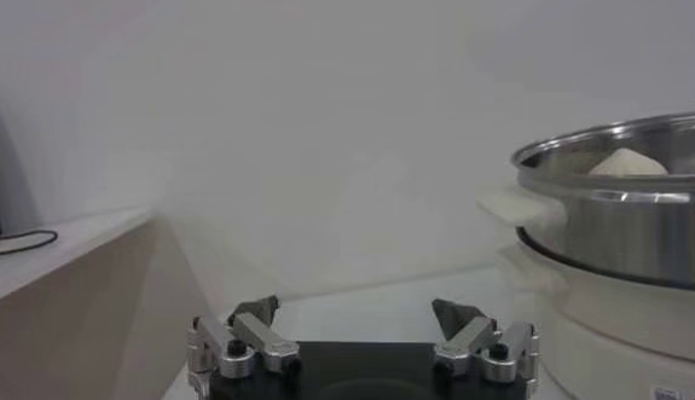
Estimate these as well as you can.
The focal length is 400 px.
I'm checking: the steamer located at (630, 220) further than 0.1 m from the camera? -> yes
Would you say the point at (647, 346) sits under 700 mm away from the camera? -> yes
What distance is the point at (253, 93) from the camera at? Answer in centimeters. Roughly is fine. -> 63 cm
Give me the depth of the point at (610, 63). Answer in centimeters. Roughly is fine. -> 60 cm
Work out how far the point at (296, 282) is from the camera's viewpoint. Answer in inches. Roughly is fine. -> 27 in
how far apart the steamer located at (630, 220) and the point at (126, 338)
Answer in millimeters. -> 794 mm
